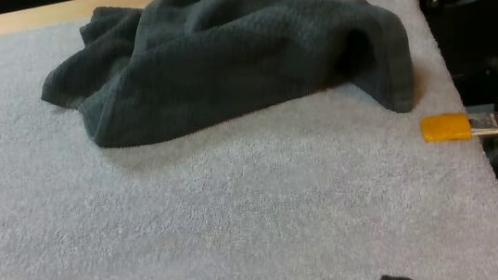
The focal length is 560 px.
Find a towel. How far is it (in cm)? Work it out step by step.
Pixel: (229, 57)
Edges: (44, 81), (406, 35)
Size in pixels = √((406 - 44)² + (81 - 35)²) = 365 px
Actual size ≈ 34.4 cm
Distance = focal length · actual size / size in pixels = 560 · 34.4 / 365 = 52.8 cm
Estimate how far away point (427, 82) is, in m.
0.496
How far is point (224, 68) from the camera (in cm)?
50.3
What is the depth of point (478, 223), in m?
0.387
